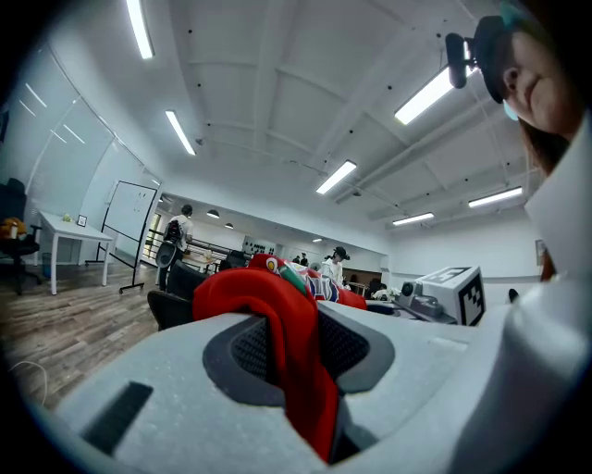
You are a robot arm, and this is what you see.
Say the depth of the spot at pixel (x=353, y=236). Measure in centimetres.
About 490.4 centimetres
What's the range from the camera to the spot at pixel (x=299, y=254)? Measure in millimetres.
About 6280 millimetres
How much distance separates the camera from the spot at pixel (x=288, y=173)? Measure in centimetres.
About 423.5 centimetres
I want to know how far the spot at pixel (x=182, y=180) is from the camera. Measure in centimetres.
About 347.6 centimetres
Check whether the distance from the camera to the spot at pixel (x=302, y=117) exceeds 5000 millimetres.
Nope
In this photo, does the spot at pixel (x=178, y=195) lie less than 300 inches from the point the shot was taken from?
Yep
